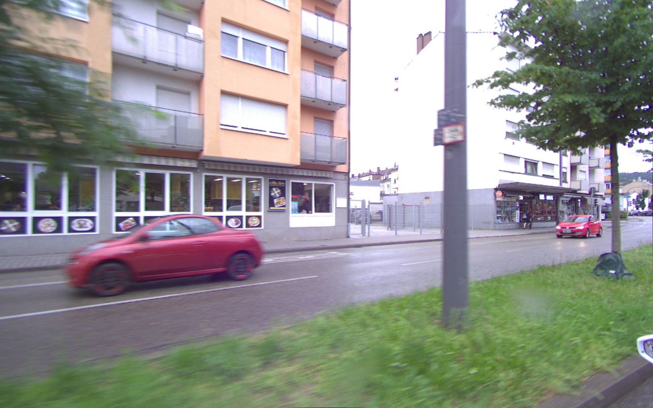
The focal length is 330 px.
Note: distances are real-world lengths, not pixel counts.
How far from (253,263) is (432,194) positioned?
29.0 meters

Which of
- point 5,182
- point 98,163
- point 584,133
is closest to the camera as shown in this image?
point 98,163

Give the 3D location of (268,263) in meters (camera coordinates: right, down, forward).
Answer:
(-1.39, 1.27, 7.77)

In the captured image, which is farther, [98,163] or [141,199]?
[141,199]

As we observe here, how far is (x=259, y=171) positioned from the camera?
16121 mm

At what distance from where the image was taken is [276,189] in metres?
16.5

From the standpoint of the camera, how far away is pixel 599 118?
568cm

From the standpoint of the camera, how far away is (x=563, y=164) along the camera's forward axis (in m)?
37.4

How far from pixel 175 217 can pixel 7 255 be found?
16.9 feet

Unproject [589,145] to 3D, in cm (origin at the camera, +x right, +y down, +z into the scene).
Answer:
(598, -135, 768)

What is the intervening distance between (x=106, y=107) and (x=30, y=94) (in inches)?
17.3

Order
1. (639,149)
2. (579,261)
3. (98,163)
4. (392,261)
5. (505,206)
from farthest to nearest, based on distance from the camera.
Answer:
(505,206)
(639,149)
(392,261)
(579,261)
(98,163)

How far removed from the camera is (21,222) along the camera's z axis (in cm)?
1114

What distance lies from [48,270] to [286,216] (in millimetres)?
9575

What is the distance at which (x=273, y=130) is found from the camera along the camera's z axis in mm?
15603

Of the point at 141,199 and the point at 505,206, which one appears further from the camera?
the point at 505,206

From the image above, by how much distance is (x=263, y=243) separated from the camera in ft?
25.0

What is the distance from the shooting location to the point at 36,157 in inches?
74.5

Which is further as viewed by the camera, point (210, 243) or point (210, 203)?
point (210, 203)

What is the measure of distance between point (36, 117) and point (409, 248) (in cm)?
1320

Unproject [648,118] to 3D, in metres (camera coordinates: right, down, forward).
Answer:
(5.41, -1.43, 5.68)

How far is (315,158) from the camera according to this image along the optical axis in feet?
55.2

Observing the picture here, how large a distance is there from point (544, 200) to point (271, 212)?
33354mm
